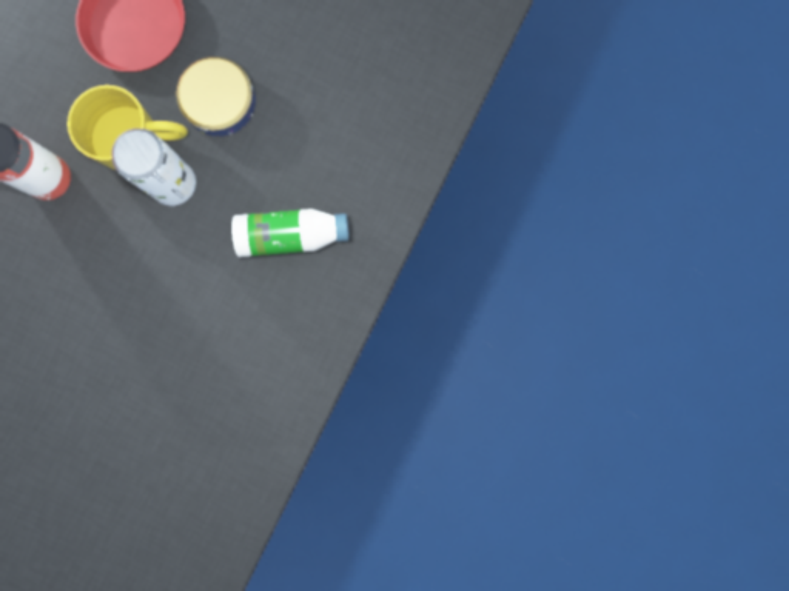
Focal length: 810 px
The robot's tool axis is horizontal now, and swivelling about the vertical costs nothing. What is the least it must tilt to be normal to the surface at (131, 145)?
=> 90°
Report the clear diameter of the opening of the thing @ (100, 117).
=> 7.8 cm
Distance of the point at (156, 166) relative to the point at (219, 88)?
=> 15.6 cm
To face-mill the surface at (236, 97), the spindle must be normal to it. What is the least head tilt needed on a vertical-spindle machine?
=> 0°
